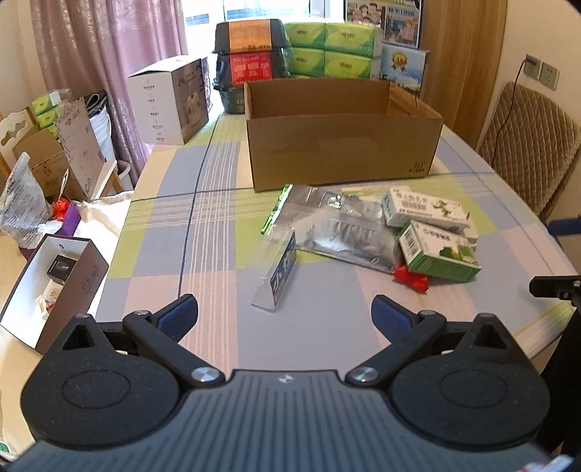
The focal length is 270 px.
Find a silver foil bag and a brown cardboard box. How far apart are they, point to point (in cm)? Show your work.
Silver foil bag: pixel (340, 227), depth ≈ 32.5 cm
Brown cardboard box: pixel (315, 131), depth ≈ 37.6 cm
Difference across the image ≈ 14.1 cm
Depth difference = 37.6 - 32.5 = 5.1 cm
Total distance = √(difference across the image² + depth difference²) = √(14.1² + 5.1²) = 15.0 cm
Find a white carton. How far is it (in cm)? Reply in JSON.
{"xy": [402, 205], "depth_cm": 29.6}
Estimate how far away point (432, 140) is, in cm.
41.2
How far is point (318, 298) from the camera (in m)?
0.304
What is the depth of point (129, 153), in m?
1.481
